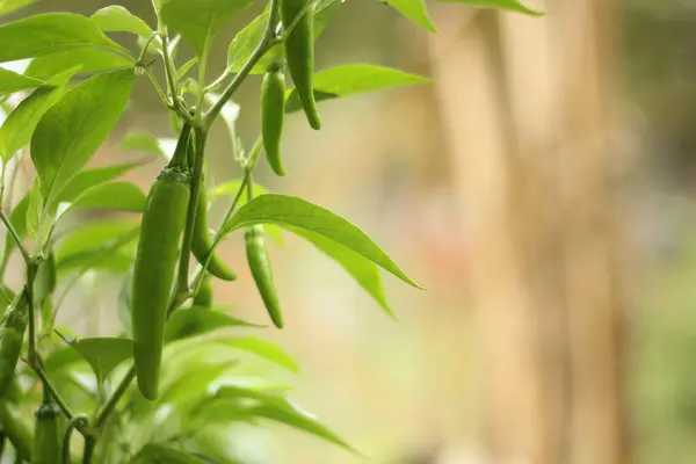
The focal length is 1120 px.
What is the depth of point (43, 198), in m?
0.489
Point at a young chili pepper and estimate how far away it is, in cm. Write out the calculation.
Location: (157, 266)
Opposite edges: (140, 391), (187, 124)
Size in pixels = sqrt((187 - 140)**2 + (391 - 124)**2) = 271 px
True size ~ 9.8 cm
Depth = focal length * true size / size in pixels = 1120 * 9.8 / 271 = 40.5 cm
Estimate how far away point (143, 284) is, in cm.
40.5
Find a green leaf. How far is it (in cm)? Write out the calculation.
Location: (314, 224)
Opposite edges: (247, 203), (419, 287)
Size in pixels = sqrt((419 - 247)**2 + (287 - 203)**2) = 191 px
True size ~ 7.5 cm
Depth = focal length * true size / size in pixels = 1120 * 7.5 / 191 = 44.0 cm
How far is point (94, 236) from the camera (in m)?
0.609
